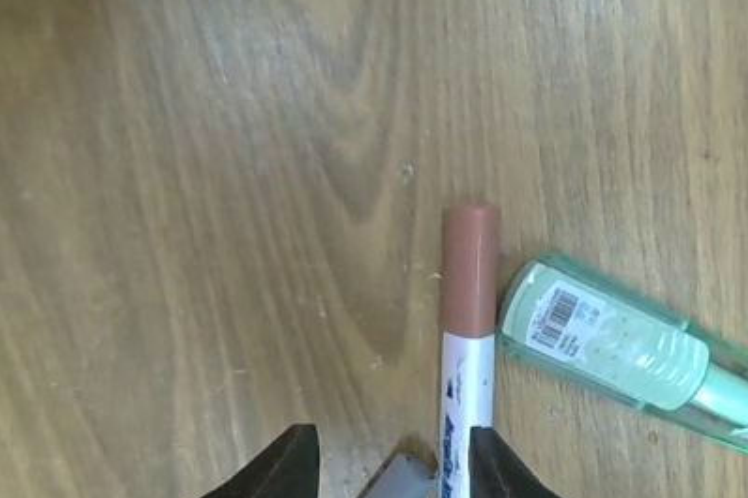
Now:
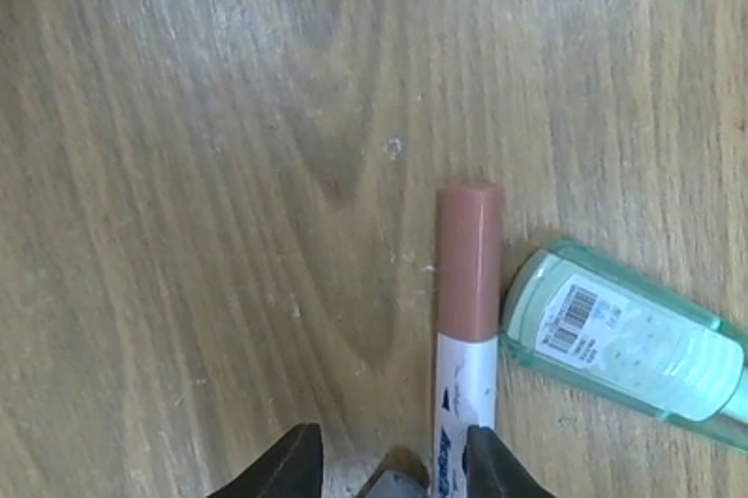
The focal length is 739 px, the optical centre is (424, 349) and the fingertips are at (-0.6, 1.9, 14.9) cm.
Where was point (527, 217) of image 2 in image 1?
[520, 232]
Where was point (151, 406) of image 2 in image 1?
[197, 392]
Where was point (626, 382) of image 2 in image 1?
[605, 374]
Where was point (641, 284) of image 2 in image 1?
[617, 290]
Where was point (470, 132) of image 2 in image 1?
[471, 160]
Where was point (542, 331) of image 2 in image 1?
[531, 328]
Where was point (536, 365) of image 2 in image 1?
[527, 359]
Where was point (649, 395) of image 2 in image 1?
[626, 387]
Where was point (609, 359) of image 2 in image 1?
[590, 354]
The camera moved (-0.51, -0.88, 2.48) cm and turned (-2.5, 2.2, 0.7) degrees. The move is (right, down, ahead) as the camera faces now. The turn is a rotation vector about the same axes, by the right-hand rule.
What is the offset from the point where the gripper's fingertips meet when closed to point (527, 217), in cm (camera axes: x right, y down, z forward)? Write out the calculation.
In image 1: (520, 232)
Lens distortion: small
With the camera's turn undone = (520, 232) rotated by (2.5, -2.2, -0.7) degrees = (490, 198)
Shift in x = 490 − 527 = -37 px
Pixels from centre = 490 − 424 = 66 px
Depth = (focal length × move right − pixels from centre × move ahead) ÷ shift = (739 × (-0.51) − 66 × 2.48) ÷ (-37) = (-376.89 − 163.68) ÷ (-37) = -540.57 ÷ (-37) = 14.6 cm
Right of the camera = (x − centre x) × depth ÷ focal length = (527 − 424) × 14.6 ÷ 739 = 2.0 cm
Down from the camera = (y − centre y) × depth ÷ focal length = (217 − 349) × 14.6 ÷ 739 = -2.6 cm
From the fingertips = (right, down, depth) − fingertips = (2.0, -2.6, 14.6) − (-0.6, 1.9, 14.9) = (2.6, -4.5, -0.3) cm
Between the fingers? no
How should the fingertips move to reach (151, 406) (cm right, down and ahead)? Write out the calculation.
In image 1: (197, 392)
Lens distortion: small
With the camera's turn undone = (197, 392) rotated by (2.5, -2.2, -0.7) degrees = (166, 363)
Shift in y = 363 − 406 = -43 px
Pixels from centre = 363 − 349 = 14 px
Depth = (focal length × move down − pixels from centre × move ahead) ÷ shift = (739 × (-0.88) − 14 × 2.48) ÷ (-43) = (-650.32 − 34.72) ÷ (-43) = -685.04 ÷ (-43) = 15.9 cm
Right of the camera = (x − centre x) × depth ÷ focal length = (151 − 424) × 15.9 ÷ 739 = -5.9 cm
Down from the camera = (y − centre y) × depth ÷ focal length = (406 − 349) × 15.9 ÷ 739 = 1.2 cm
From the fingertips = (right, down, depth) − fingertips = (-5.9, 1.2, 15.9) − (-0.6, 1.9, 14.9) = (-5.3, -0.7, 1.0) cm
Between the fingers? no
